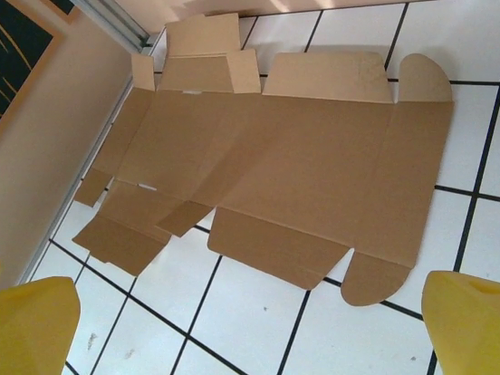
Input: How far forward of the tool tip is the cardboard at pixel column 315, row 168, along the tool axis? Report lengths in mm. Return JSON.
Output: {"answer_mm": 243}
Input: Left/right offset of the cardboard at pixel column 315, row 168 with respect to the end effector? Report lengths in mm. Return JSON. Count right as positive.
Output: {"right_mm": 71}
